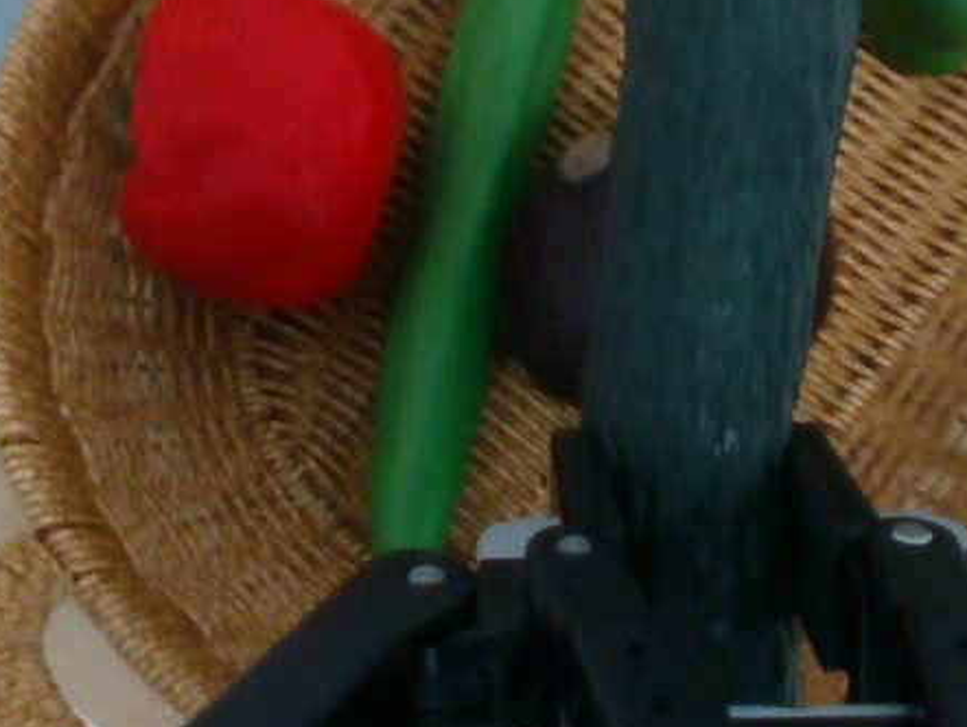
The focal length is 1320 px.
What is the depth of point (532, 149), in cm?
35.6
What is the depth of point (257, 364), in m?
0.365
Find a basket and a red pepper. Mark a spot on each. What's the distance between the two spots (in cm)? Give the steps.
Basket: pixel (182, 436), depth: about 35.1 cm
Red pepper: pixel (270, 108), depth: about 32.0 cm
Gap across the image: about 8.6 cm
Depth gap = 35.1 - 32.0 = 3.1 cm
Distance = sqrt(gap across the image^2 + depth gap^2) = sqrt(8.6^2 + 3.1^2) = 9.1 cm
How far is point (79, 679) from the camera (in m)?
0.342
